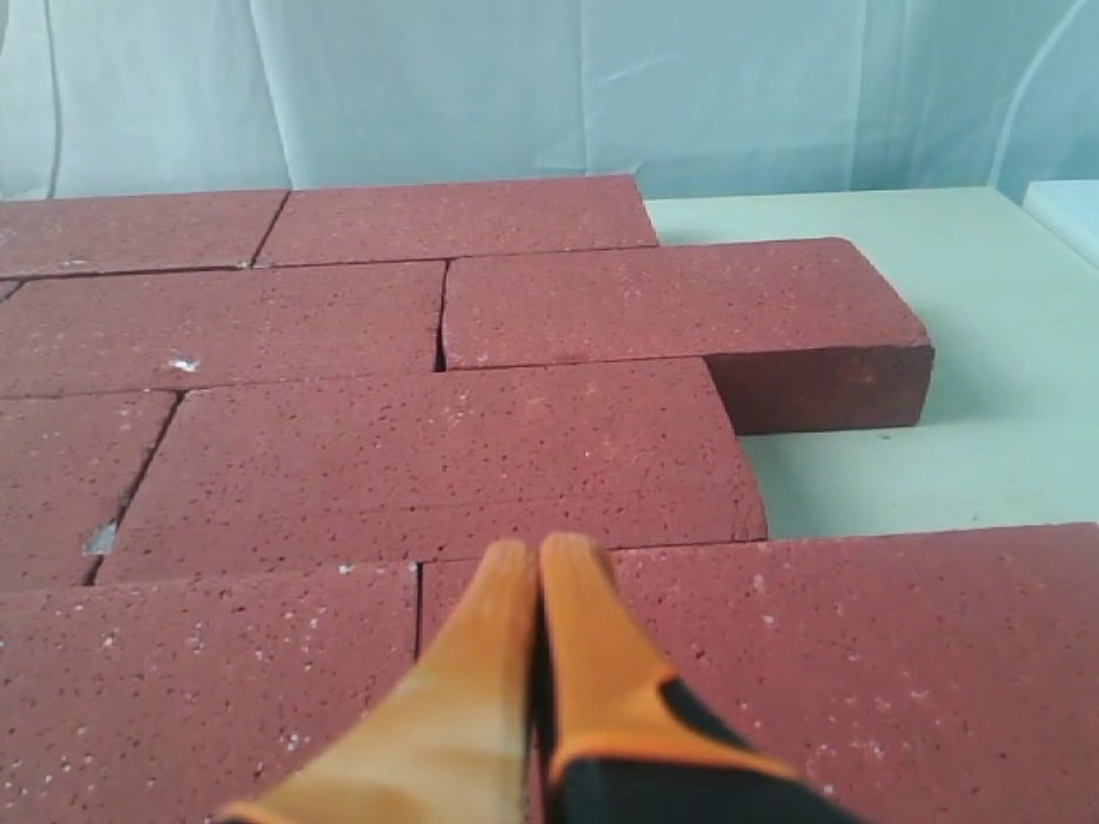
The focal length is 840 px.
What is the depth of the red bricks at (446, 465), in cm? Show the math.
Physical size: about 23.4 cm
Endpoints: (142, 485), (740, 446)
Size in pixels = sqrt((740 - 142)^2 + (485 - 446)^2) = 599 px
Distance = focal length * physical size / size in pixels = 840 * 23.4 / 599 = 32.8 cm
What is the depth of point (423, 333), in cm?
41.9
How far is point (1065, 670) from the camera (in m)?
0.250
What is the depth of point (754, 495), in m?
0.314
